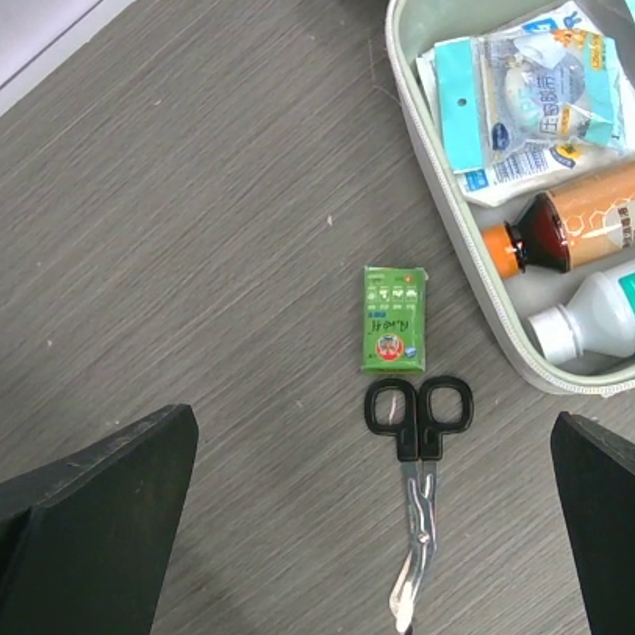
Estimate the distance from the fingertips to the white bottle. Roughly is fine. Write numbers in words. one hundred ninety millimetres
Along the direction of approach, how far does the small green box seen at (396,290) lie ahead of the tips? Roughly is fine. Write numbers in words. one hundred sixty-four millimetres
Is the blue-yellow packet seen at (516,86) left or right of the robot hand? right
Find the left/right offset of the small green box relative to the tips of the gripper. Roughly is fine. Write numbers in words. right by eleven millimetres
